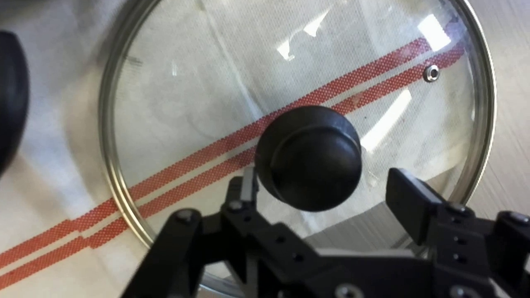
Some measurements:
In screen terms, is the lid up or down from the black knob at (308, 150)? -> Up
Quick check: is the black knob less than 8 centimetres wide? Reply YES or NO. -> YES
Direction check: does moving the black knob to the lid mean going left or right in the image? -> Left
